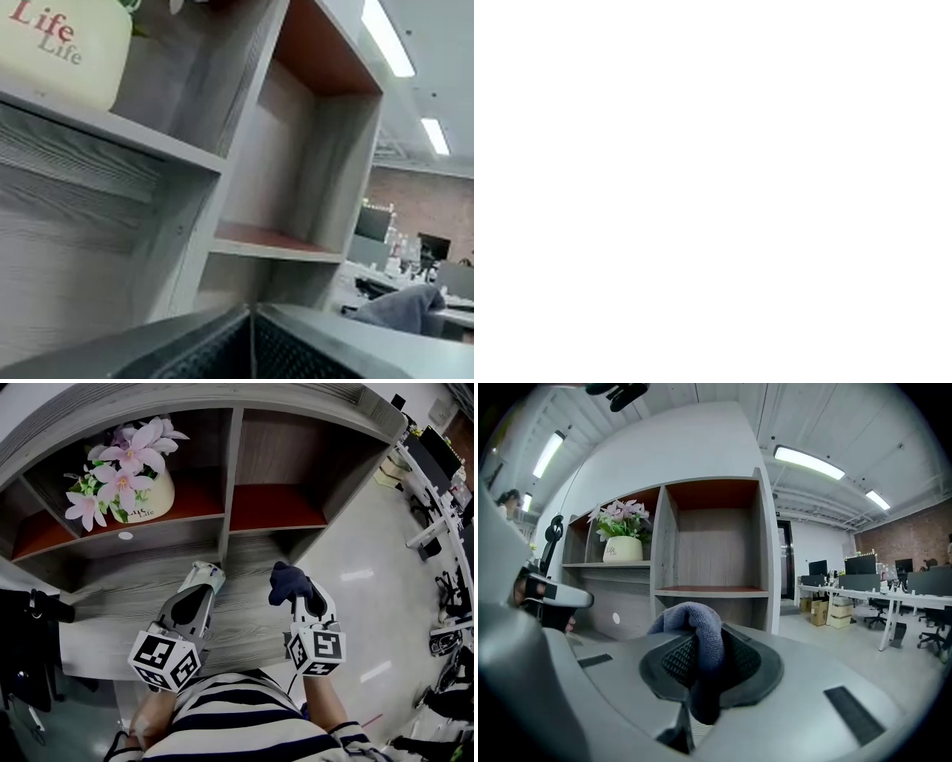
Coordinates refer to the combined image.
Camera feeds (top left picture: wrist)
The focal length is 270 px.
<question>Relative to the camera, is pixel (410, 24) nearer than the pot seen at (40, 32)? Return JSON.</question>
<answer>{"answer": false}</answer>
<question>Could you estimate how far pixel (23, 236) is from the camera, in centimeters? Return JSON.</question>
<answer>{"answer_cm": 23.6}</answer>
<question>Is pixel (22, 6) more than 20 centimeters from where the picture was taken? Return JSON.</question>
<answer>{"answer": false}</answer>
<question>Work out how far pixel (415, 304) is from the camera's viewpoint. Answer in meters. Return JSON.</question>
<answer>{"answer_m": 0.183}</answer>
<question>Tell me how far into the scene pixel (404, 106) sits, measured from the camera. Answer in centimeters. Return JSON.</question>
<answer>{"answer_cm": 312.3}</answer>
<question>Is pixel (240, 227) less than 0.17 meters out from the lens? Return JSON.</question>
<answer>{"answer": false}</answer>
